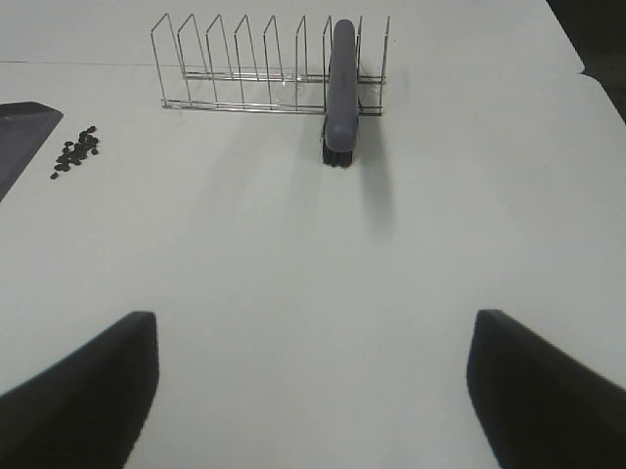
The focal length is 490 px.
Q1. Which one is closer up, the brush or the dustpan?
A1. The brush.

Q2. How wide does the hand have to open to take the brush? Round it.
A2. 3 cm.

Q3. How much distance lies between the beans @ [77, 150] and the brush @ [341, 88], point to point? Round it.
A3. 33 cm.

Q4. What's the camera depth reading for the beans? Round it.
A4. 60 cm.

